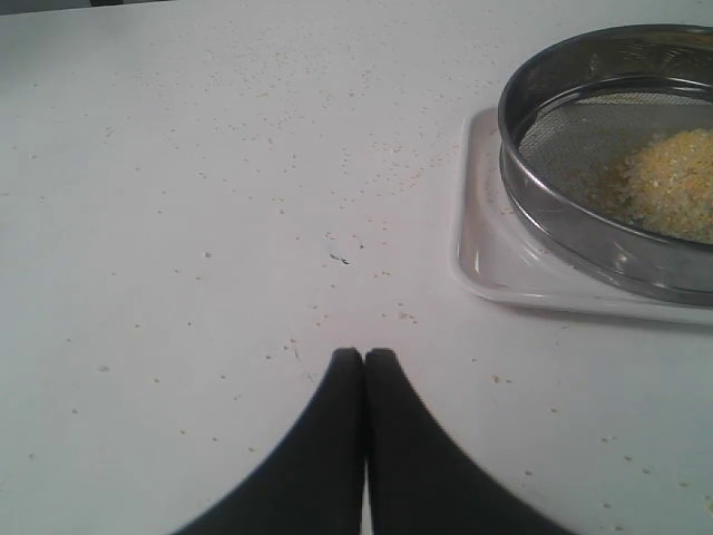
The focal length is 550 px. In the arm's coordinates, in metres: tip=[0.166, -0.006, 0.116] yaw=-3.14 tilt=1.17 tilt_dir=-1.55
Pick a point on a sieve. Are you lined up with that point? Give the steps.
Sieve: at (605, 91)
Spot straight below the gripper: below the image
Error right in the image ≈ 0.176 m
Error up in the image ≈ 0.306 m
Image right, in the arm's axes = (cos(yaw), sin(yaw)) = (cos(-3.14), sin(-3.14)) = (-1.000, -0.002)
Image up, in the arm's axes = (-sin(yaw), cos(yaw)) = (0.002, -1.000)
Move = error right · image right + error up · image up = 0.176 · (-1.000, -0.002) + 0.306 · (0.002, -1.000) = (-0.175, -0.306) m
Target = tip + move = (0.166, -0.006) + (-0.175, -0.306) = (-0.009, -0.312) m
Length of the move = √((-0.175)² + (-0.306)²) = 0.353 m
Lined up (within 0.02 m)? 0.353 ≥ 0.02, so no
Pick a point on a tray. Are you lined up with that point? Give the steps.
Tray: at (501, 262)
Spot straight below the gripper: below the image
Error right in the image ≈ 0.077 m
Error up in the image ≈ 0.157 m
Image right, in the arm's axes = (cos(yaw), sin(yaw)) = (cos(-3.14), sin(-3.14)) = (-1.000, -0.002)
Image up, in the arm's axes = (-sin(yaw), cos(yaw)) = (0.002, -1.000)
Move = error right · image right + error up · image up = 0.077 · (-1.000, -0.002) + 0.157 · (0.002, -1.000) = (-0.077, -0.157) m
Target = tip + move = (0.166, -0.006) + (-0.077, -0.157) = (0.089, -0.163) m
Length of the move = √((-0.077)² + (-0.157)²) = 0.175 m
Lined up (within 0.02 m)? 0.175 ≥ 0.02, so no
